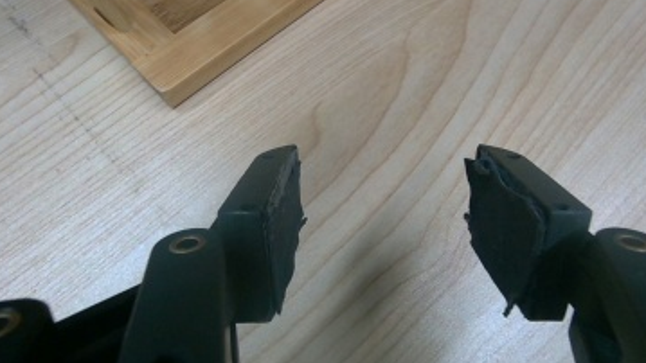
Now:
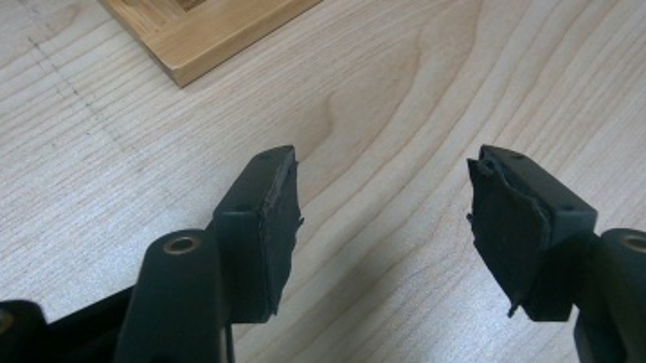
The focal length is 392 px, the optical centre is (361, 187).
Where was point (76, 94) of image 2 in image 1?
[77, 120]
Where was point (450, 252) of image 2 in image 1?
[439, 259]
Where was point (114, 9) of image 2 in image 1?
[107, 37]
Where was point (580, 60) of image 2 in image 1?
[577, 52]
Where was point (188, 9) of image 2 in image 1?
[176, 31]
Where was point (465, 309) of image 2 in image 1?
[454, 317]
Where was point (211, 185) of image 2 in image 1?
[203, 202]
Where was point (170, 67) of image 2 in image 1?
[159, 90]
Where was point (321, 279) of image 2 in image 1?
[309, 290]
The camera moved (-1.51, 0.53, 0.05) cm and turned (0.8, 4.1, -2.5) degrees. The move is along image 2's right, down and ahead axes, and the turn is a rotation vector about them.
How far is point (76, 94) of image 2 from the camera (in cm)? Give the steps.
In image 1: (77, 120)
Lens distortion: small
Without the rotation = (77, 120) rotated by (-0.8, -4.1, 2.5) degrees = (36, 108)
Shift in x = 36 - 76 = -40 px
Pixels from centre = 36 - 361 = -325 px
Depth = (focal length · move right - pixels from centre · move ahead) / shift = (392 · (-1.51) - (-325) · 0.05) / (-40) = (-591.92 - (-16.25)) / (-40) = -575.67 / (-40) = 14.4 cm
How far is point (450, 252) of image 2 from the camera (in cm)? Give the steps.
In image 1: (439, 259)
Lens distortion: small
Without the rotation = (439, 259) rotated by (-0.8, -4.1, 2.5) degrees = (407, 267)
Shift in x = 407 - 450 = -43 px
Pixels from centre = 407 - 361 = 46 px
Depth = (focal length · move right - pixels from centre · move ahead) / shift = (392 · (-1.51) - 46 · 0.05) / (-43) = (-591.92 - 2.3) / (-43) = -594.22 / (-43) = 13.8 cm
